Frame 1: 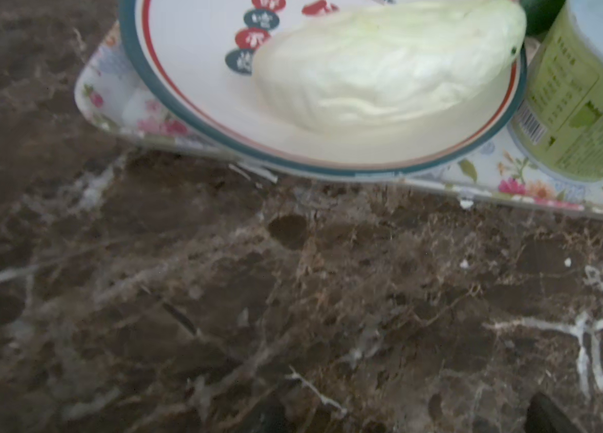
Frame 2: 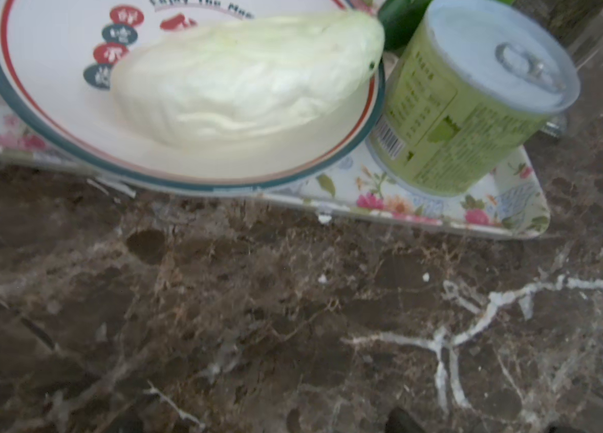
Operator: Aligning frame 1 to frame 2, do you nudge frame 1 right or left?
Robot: left
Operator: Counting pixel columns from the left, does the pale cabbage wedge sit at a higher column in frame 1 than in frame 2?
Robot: yes
